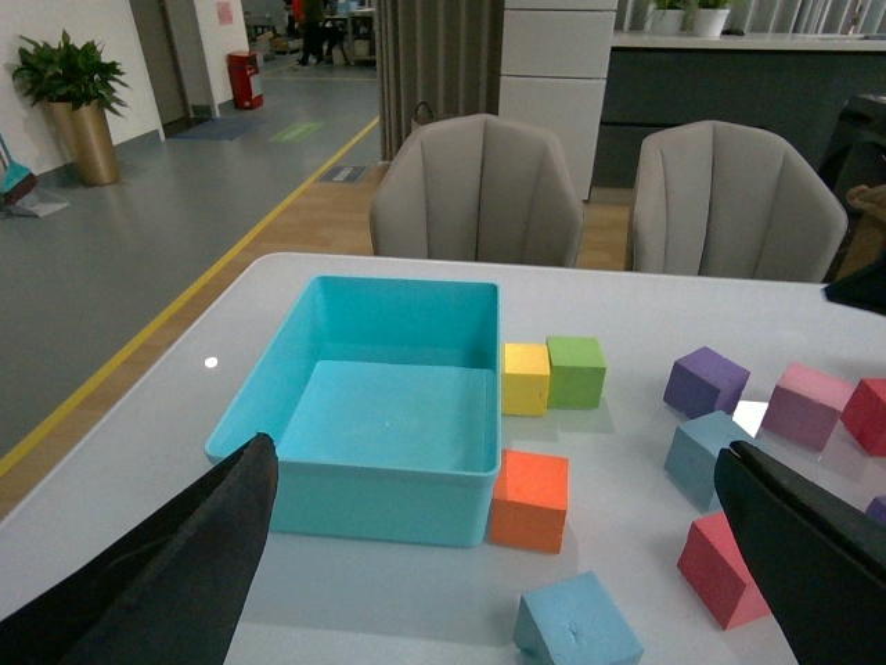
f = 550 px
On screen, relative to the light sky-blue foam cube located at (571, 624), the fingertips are higher.
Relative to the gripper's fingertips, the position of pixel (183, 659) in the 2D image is lower.
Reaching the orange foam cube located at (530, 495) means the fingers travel 0.064 metres right, 0.267 metres down and 0.251 metres forward.
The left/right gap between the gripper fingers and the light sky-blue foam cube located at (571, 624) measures 0.076 metres right.
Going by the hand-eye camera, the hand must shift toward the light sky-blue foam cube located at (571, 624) down.
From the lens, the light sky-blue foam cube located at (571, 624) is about 0.362 metres away.
